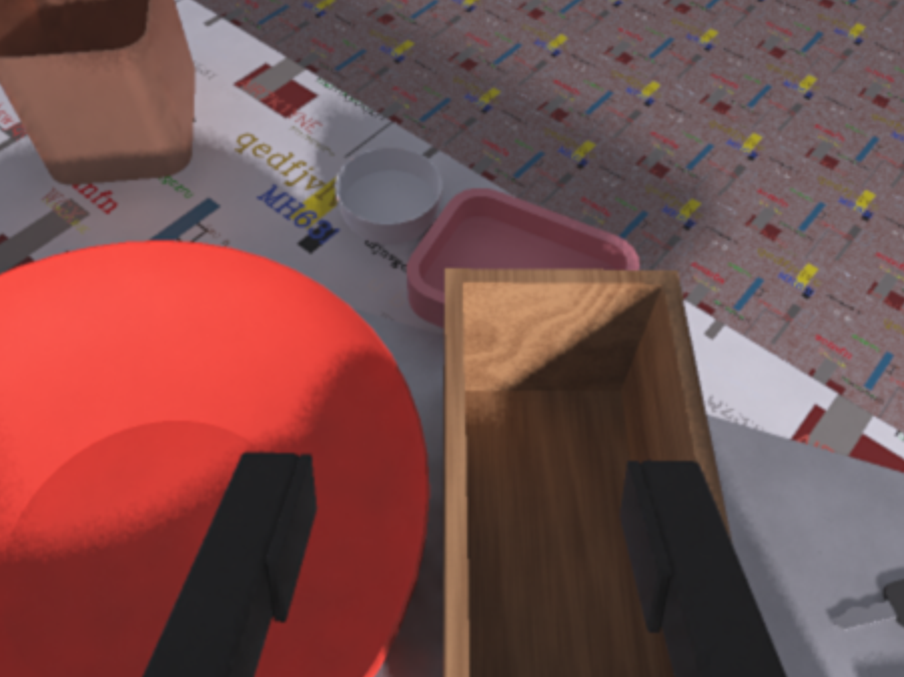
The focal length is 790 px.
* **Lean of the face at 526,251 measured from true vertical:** 90°
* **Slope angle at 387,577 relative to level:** 48°
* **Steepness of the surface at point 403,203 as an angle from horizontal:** 0°
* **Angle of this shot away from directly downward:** 34°
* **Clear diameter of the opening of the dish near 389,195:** 0.061 metres
